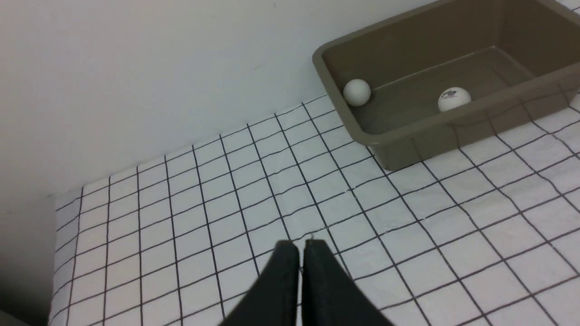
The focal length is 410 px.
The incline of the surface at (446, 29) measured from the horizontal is 85°.
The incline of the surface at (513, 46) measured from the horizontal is 81°.
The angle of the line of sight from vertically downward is 46°.
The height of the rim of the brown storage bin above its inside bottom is 88 millimetres.
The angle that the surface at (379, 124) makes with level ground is 1°.
